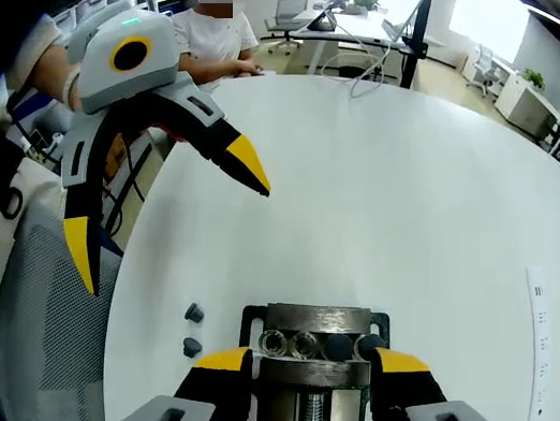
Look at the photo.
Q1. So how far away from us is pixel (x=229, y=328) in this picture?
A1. 19.2 cm

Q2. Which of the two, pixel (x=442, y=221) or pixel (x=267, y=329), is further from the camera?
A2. pixel (x=442, y=221)

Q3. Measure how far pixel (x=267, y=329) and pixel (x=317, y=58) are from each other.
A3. 215.9 cm

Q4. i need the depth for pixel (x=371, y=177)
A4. 28.2 cm

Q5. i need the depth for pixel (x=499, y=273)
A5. 18.5 cm

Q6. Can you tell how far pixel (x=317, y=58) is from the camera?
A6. 170.3 cm

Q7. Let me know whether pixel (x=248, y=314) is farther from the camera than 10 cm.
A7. yep

